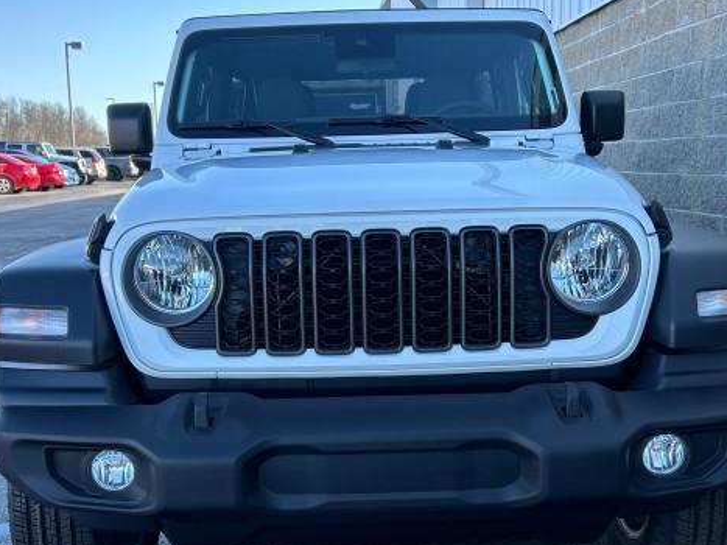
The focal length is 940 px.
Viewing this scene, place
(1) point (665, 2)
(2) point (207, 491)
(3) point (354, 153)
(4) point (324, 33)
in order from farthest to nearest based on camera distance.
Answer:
(1) point (665, 2) → (4) point (324, 33) → (3) point (354, 153) → (2) point (207, 491)

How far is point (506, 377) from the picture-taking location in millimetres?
2577

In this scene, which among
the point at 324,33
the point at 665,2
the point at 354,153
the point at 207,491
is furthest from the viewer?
the point at 665,2

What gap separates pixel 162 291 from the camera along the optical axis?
256 cm

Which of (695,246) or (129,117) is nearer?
(695,246)

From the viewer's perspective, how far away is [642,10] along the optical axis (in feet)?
23.4

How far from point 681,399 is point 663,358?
121 mm

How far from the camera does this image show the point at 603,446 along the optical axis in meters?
2.35

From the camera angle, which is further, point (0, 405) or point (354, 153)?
point (354, 153)

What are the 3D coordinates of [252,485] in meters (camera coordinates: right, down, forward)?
(-0.28, 0.54, 2.36)

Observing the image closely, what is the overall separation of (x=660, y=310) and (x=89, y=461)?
158 cm

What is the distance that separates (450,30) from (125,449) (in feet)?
7.92

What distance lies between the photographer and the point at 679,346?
252 cm

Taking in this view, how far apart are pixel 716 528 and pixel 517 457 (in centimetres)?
91

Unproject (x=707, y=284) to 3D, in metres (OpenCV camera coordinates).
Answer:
(0.94, 0.03, 2.58)

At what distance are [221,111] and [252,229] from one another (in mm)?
1513

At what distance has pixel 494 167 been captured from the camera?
2.95m

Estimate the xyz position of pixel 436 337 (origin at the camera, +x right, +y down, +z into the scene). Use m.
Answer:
(0.20, 0.18, 2.55)

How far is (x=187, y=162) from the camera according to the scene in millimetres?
3571

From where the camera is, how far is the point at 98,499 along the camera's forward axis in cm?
245

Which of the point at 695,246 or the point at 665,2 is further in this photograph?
the point at 665,2

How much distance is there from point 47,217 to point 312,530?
67.5ft

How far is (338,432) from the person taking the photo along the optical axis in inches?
92.6
